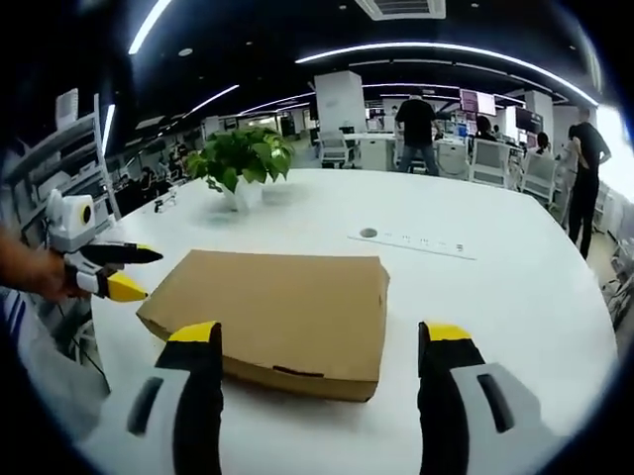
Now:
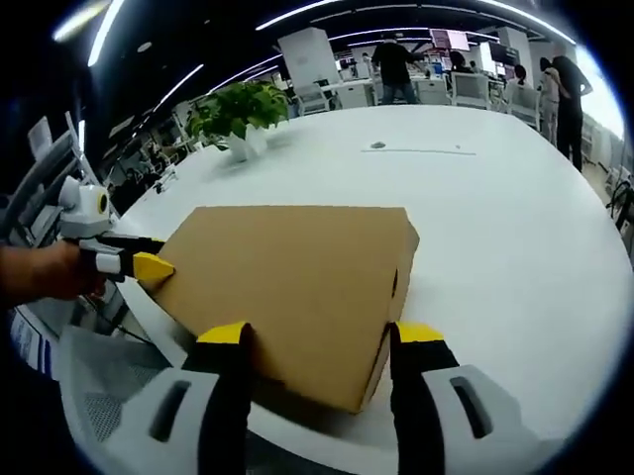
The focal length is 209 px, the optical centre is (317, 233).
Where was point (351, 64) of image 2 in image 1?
[379, 115]
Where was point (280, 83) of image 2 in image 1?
[309, 121]
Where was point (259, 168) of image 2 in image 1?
[246, 225]
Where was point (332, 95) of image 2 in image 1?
[354, 144]
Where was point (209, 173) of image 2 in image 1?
[198, 214]
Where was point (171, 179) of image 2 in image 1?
[171, 202]
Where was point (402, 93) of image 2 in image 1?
[422, 154]
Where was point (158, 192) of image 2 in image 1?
[156, 211]
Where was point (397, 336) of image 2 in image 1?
on the gripper
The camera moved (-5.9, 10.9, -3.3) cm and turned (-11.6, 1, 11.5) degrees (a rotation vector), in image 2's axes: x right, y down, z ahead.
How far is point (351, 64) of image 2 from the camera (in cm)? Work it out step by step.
Same point in image 1: (379, 115)
Lens distortion: too large to triangulate
Depth by eye ~ 426.6 cm
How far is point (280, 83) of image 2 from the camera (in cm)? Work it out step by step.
Same point in image 1: (309, 121)
Lens distortion: too large to triangulate
Depth by eye ~ 472.2 cm
